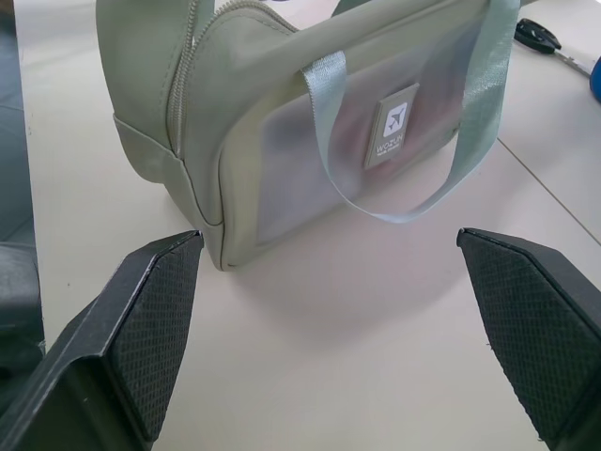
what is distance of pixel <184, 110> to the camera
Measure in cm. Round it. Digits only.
15
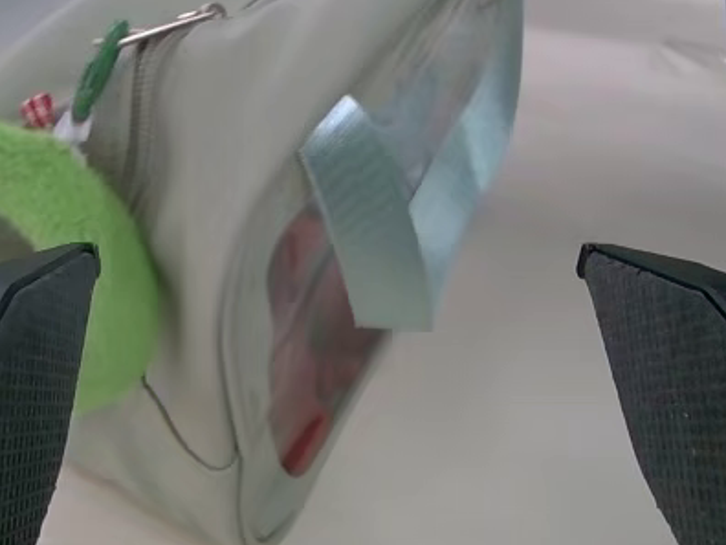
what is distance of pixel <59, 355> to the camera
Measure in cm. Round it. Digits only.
8
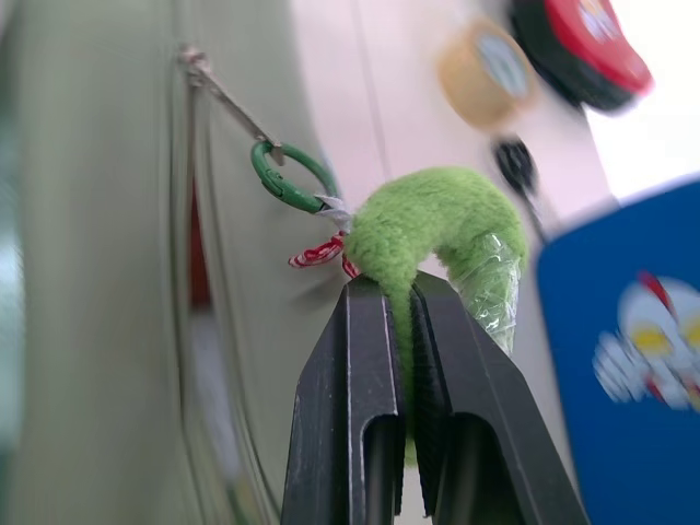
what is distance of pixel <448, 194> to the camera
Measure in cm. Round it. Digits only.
10
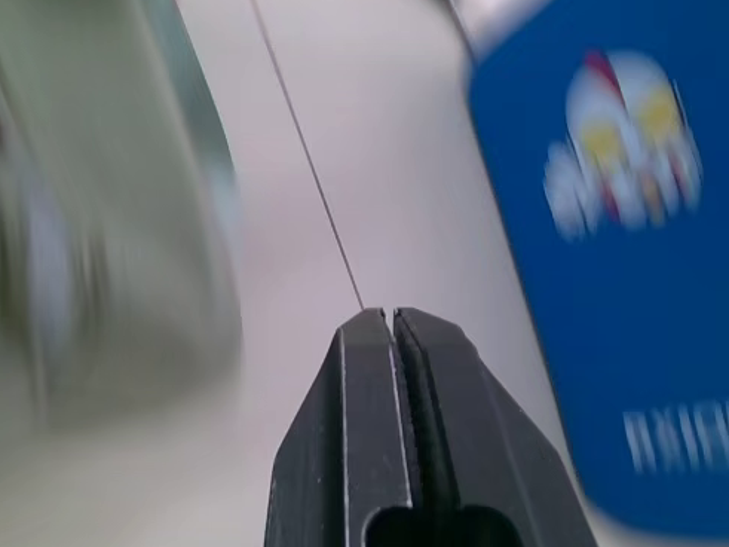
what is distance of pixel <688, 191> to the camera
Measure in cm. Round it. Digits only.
33
